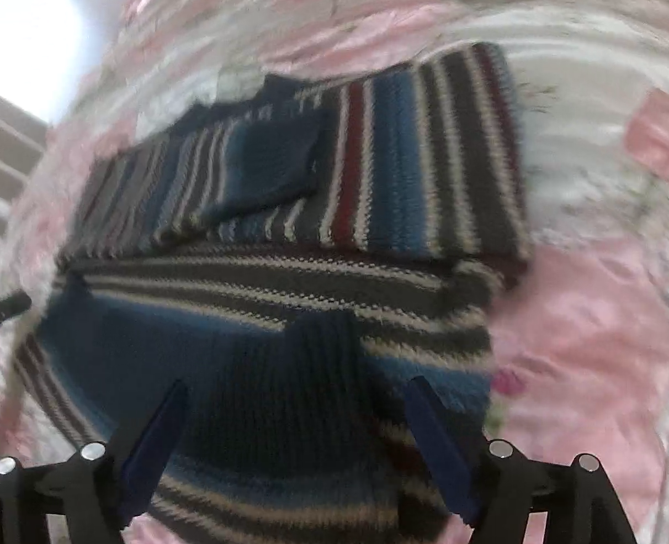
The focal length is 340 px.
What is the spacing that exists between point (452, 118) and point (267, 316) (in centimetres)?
17.3

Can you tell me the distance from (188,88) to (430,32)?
0.33 metres

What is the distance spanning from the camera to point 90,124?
1.833ft

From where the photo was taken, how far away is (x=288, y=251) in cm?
22.8

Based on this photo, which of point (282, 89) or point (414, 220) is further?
point (282, 89)

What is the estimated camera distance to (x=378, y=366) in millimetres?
164

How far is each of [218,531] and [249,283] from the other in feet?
0.54

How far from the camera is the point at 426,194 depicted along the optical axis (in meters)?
0.18

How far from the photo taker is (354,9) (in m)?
0.32

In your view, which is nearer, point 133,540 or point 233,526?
point 233,526

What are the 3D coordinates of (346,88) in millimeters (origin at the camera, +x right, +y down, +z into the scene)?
(14, -156, 260)

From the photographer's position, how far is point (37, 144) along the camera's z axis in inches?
35.28

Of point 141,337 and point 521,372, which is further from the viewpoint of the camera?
point 141,337

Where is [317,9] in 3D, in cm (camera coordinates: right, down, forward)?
(-1.1, -36.4, 36.6)

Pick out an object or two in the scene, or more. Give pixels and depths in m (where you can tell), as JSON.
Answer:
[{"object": "ribbed cuff", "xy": [296, 350], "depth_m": 0.184}, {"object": "bedspread", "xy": [599, 328]}]

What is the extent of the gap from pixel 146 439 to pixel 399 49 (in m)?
0.33

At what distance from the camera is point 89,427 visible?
22.6cm

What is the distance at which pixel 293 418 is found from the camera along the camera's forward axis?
162 millimetres
